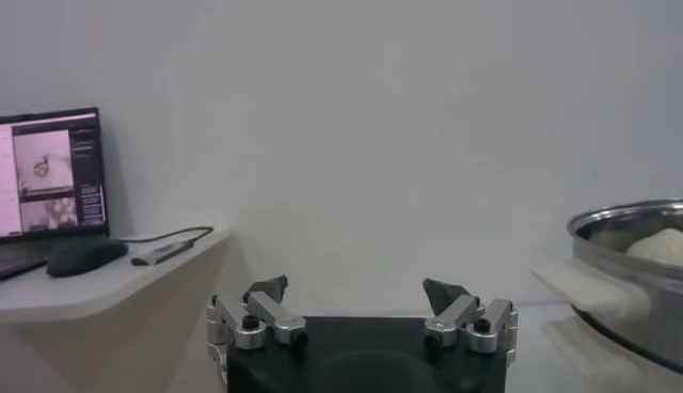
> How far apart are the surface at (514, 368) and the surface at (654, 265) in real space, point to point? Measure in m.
The segment joining the surface at (514, 368) and the surface at (654, 265) has a length of 0.296 m.
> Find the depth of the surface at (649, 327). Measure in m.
The distance between the lens and the surface at (649, 327) is 0.255 m.
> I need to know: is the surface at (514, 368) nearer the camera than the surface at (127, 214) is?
Yes.
